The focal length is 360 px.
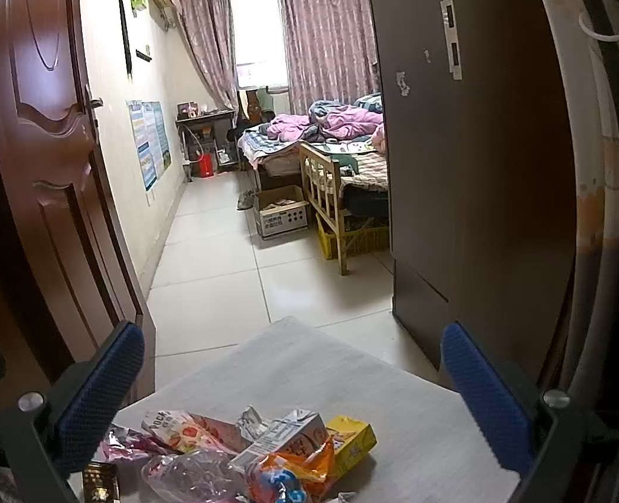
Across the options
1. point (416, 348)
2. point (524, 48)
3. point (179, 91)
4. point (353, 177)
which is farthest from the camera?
point (179, 91)

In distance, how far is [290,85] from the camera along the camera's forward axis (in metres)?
4.156

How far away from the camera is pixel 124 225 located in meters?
1.585

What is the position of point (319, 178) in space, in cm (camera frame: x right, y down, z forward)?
(5.1, -37.6, 185.7)

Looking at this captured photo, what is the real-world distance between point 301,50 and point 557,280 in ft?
14.517

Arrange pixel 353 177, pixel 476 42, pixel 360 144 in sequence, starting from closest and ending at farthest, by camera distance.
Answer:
pixel 476 42, pixel 353 177, pixel 360 144

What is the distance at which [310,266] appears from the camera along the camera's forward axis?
6.044 feet

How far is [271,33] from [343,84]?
1122 millimetres

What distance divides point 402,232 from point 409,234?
4.1cm

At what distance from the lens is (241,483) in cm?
28.3

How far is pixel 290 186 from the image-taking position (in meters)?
2.267

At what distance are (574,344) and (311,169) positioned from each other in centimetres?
176.9

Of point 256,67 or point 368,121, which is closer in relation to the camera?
point 368,121

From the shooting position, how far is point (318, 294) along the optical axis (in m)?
1.614

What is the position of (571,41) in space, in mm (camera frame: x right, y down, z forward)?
(249, -188, 230)

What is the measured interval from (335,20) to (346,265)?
3698mm

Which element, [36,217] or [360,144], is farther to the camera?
[360,144]

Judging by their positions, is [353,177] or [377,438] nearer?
[377,438]

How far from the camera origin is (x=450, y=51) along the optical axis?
1.557ft

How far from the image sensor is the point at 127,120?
6.055 ft

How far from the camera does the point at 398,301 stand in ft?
4.321

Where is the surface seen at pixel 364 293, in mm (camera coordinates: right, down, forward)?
(237, 182, 1566)

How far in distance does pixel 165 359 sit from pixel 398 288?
0.918 m
